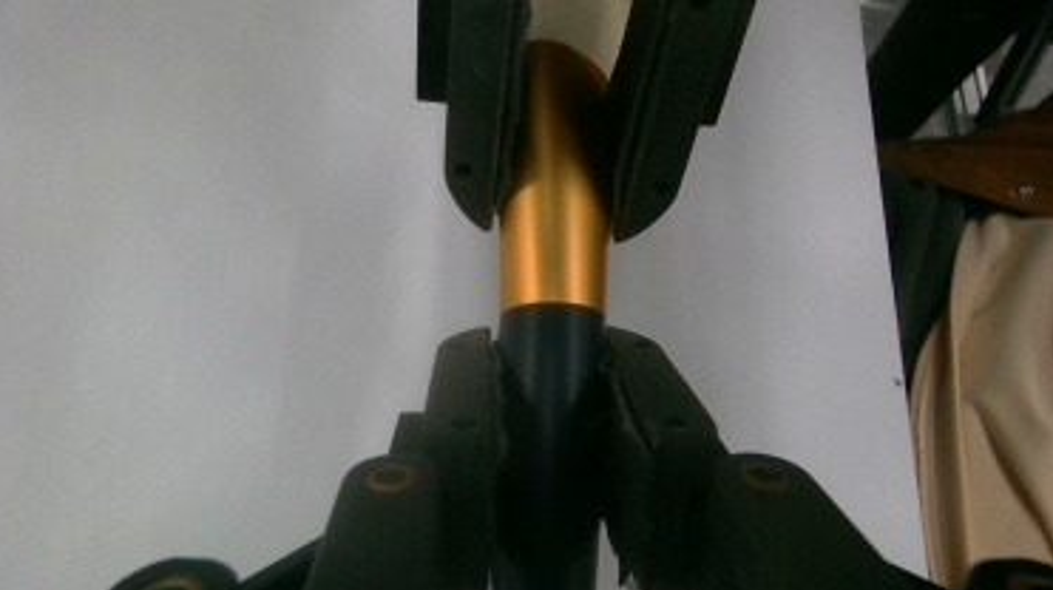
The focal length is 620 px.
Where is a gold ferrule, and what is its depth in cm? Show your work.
Pixel: (554, 211)
Edge pixels: (554, 43), (554, 302)
Size in pixels = 302 - 43 = 259 px
Actual size: about 3.9 cm
Distance = focal length * actual size / size in pixels = 620 * 3.9 / 259 = 9.3 cm
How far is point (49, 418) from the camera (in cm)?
13.9
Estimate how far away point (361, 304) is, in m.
0.159
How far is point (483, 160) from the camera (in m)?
0.082
